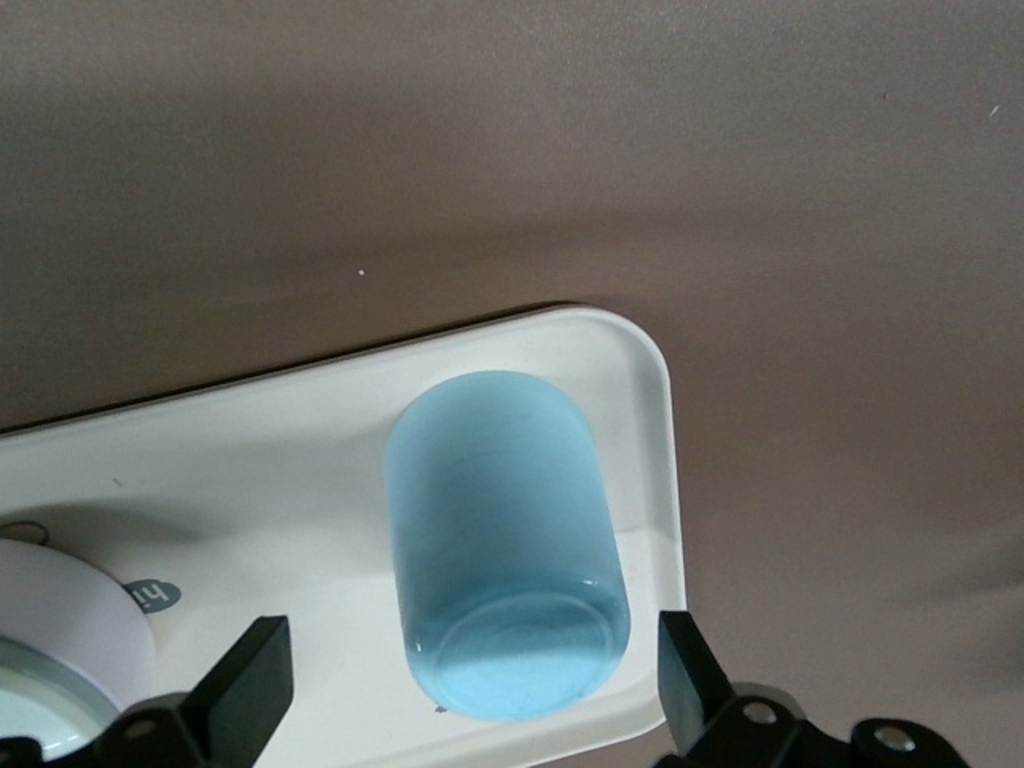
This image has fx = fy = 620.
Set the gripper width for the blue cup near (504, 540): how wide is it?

About 6.0 cm

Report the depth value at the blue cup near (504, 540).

About 14.6 cm

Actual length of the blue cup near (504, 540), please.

About 10.2 cm

